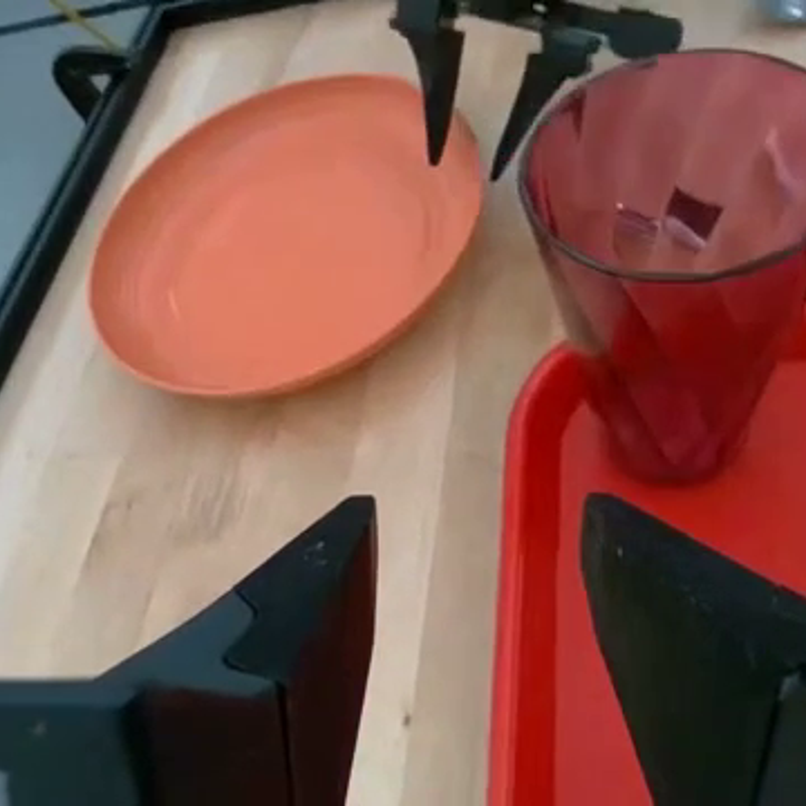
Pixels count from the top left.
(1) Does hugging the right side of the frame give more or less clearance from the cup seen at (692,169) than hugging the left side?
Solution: less
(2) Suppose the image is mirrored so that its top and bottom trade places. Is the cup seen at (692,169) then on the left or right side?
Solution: right
